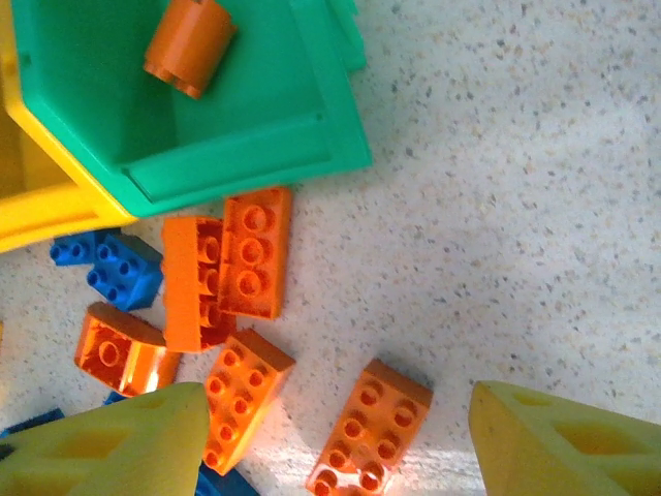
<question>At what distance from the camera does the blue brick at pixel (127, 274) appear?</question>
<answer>208 mm.</answer>
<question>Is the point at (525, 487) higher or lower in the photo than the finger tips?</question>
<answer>Lower.</answer>
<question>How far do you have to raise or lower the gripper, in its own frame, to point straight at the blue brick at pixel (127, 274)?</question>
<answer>Down: 30 mm.</answer>
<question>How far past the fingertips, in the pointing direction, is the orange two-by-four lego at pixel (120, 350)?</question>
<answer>100 mm.</answer>
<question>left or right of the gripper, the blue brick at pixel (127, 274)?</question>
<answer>Left.</answer>
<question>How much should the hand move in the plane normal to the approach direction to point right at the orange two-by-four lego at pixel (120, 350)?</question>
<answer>Left: 115 mm; down: 69 mm.</answer>
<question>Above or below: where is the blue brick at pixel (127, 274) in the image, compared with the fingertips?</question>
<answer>Above.</answer>
